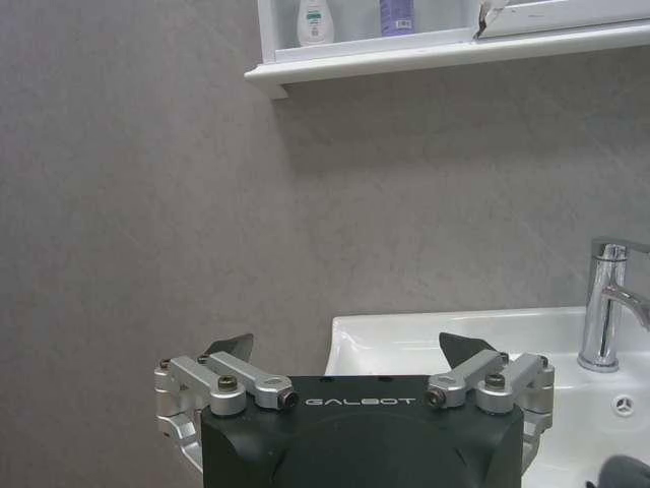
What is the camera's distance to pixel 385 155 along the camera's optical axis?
637 mm

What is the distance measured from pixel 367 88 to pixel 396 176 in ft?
0.470

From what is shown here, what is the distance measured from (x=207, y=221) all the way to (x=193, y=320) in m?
0.188

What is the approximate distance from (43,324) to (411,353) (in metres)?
0.700

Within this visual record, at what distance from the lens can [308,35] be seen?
0.535 m

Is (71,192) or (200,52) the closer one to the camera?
(200,52)

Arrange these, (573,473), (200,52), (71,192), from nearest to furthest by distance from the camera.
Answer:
(573,473) < (200,52) < (71,192)

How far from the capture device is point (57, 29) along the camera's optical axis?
2.190 ft

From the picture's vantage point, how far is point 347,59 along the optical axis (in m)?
0.504

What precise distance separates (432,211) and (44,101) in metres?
0.695

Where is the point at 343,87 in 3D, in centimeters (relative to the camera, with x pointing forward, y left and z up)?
(62.5, -2.8, 25.4)

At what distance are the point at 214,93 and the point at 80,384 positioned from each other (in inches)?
24.48

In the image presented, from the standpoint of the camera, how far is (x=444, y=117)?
61.5 cm

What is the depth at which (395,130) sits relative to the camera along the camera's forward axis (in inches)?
24.71

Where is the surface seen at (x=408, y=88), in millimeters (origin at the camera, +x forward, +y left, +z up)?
(614, -127, 248)

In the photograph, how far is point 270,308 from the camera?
712 millimetres

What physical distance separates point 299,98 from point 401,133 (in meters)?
0.173

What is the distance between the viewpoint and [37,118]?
0.699m

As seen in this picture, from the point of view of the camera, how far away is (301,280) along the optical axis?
694 mm

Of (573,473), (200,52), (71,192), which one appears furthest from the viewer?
(71,192)

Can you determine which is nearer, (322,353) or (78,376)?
(322,353)

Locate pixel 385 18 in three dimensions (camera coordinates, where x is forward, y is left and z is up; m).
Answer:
(0.530, -0.079, 0.308)
